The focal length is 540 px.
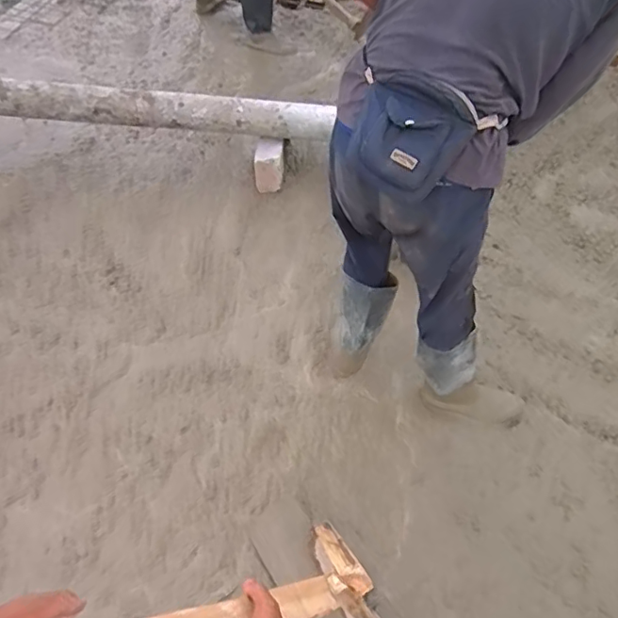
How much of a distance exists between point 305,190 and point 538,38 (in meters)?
1.43

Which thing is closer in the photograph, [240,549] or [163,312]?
[240,549]

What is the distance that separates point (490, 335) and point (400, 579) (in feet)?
2.86

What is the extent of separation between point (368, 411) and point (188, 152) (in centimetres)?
151.6

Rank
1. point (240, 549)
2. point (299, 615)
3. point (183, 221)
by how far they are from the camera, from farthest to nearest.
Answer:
point (183, 221) → point (240, 549) → point (299, 615)

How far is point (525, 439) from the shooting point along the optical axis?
158.4cm

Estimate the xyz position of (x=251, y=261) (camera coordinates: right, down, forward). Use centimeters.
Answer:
(-22.4, -18.4, 208.4)

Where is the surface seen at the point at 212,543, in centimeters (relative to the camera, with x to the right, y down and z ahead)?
(-25.3, 61.3, 141.3)

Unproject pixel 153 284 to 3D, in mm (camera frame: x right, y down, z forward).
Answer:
(-565, -87, 1953)

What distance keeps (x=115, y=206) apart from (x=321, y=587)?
5.839 feet

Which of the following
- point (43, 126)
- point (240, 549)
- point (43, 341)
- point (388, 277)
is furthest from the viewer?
point (43, 126)

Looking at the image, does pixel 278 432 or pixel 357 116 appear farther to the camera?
pixel 278 432

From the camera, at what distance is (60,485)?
1465 mm

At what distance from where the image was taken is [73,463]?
1506 mm

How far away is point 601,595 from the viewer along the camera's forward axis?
1.36 metres

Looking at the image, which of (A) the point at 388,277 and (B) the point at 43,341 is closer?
(A) the point at 388,277

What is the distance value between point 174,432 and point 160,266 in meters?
0.69

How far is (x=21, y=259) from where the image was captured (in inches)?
79.26

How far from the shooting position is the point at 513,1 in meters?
0.84

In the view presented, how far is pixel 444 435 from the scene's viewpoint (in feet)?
5.26

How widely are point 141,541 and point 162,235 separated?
1.18 metres

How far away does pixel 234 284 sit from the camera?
6.524ft

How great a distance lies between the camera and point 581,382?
5.745 ft
